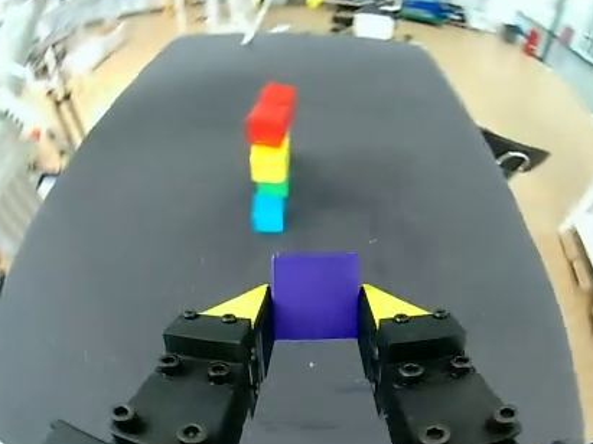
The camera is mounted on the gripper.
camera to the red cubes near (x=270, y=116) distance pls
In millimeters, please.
261
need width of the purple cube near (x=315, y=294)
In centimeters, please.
3.3
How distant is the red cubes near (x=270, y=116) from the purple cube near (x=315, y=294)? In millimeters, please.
185
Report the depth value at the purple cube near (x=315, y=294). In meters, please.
0.111
